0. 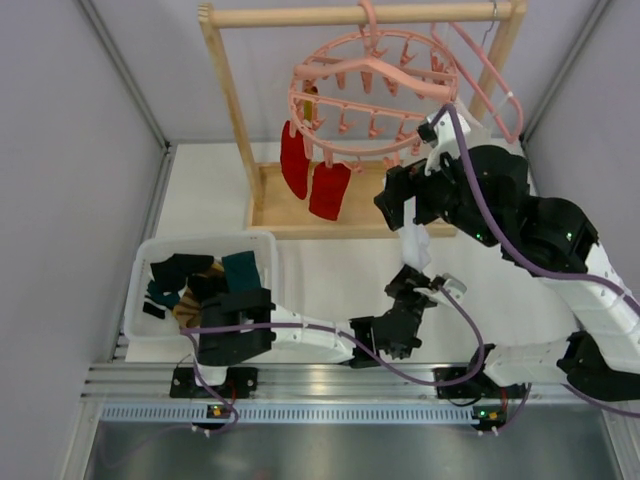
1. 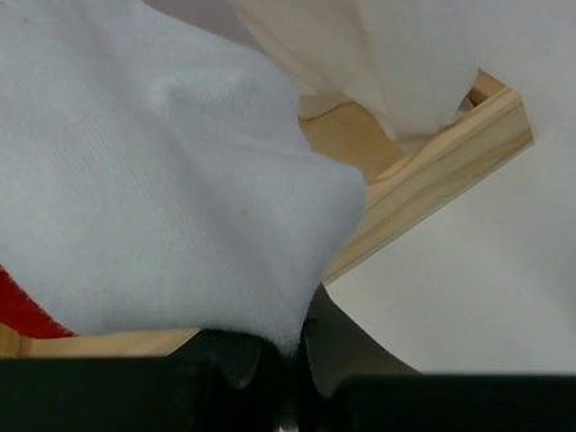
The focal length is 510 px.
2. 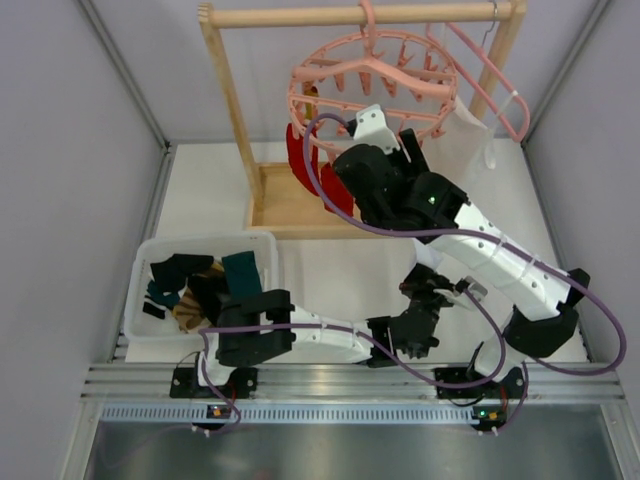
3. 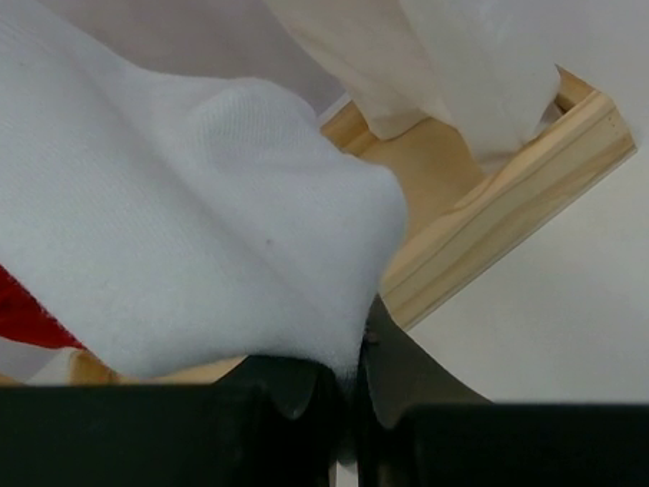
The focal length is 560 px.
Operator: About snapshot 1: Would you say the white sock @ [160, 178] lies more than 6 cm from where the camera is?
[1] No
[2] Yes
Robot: 2
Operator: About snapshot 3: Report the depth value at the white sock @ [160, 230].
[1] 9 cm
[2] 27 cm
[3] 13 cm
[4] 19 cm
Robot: 1
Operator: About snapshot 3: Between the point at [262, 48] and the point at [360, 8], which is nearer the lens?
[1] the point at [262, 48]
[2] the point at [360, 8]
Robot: 2
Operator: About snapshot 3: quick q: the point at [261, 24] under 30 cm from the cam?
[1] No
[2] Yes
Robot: 1
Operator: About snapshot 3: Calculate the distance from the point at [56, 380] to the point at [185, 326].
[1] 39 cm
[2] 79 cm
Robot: 2
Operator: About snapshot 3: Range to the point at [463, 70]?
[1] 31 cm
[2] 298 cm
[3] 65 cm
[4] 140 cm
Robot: 1
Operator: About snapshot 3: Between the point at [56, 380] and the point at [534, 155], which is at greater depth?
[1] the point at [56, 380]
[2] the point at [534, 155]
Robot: 1
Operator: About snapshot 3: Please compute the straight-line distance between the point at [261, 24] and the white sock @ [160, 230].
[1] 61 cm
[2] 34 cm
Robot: 1
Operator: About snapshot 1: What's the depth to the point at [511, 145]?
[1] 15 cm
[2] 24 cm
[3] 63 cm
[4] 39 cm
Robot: 4
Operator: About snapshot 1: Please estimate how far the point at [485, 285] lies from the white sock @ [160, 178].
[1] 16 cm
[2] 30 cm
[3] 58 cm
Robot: 2
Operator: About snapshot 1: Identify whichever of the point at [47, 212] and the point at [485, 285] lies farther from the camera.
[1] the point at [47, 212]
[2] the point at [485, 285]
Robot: 2
